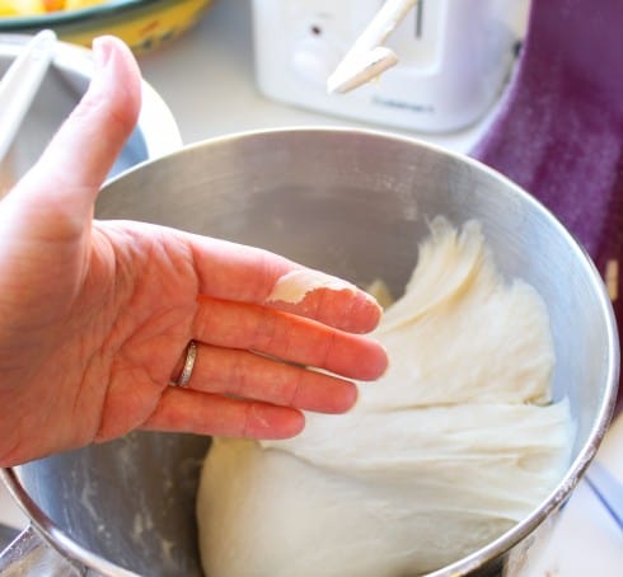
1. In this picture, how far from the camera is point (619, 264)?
59.7cm
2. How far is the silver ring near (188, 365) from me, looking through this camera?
50.4cm
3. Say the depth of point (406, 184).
54.2cm
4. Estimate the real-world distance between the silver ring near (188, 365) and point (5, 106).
16.2cm
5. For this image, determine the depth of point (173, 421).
50.2cm
